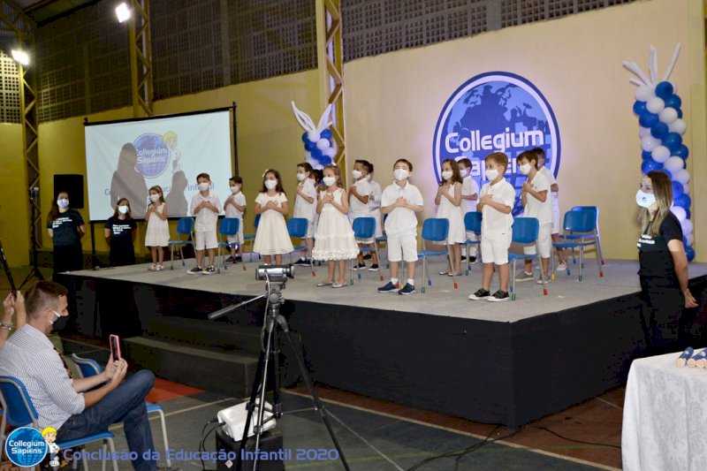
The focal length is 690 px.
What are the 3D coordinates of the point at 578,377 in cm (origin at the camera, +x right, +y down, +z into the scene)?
(164, 104, 501)

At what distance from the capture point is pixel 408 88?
1091 cm

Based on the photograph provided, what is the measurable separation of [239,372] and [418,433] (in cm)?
174

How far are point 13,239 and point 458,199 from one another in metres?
13.6

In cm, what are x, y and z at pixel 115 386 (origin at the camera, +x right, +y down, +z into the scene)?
(-124, 79, 359)

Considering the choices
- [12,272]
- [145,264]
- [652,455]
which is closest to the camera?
[652,455]

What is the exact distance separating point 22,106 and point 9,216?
2825mm

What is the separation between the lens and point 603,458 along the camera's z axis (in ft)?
13.1

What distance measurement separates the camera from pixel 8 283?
1397cm

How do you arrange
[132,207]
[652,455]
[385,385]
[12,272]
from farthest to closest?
[12,272] → [132,207] → [385,385] → [652,455]

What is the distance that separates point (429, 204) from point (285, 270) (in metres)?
7.42

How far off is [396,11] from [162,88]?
21.3ft

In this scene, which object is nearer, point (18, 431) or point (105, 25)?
point (18, 431)

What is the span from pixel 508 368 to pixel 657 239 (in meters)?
1.22

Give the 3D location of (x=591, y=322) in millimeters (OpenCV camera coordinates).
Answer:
(1776, 646, 5125)

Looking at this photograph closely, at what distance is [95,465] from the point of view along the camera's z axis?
4379 mm

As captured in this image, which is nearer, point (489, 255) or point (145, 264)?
point (489, 255)

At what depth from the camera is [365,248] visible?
8.70 meters

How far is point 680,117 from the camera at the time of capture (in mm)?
7641

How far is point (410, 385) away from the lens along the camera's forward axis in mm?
5090

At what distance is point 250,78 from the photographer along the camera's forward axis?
1338 cm

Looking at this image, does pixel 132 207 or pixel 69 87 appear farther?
pixel 69 87

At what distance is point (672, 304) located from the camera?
13.9 feet
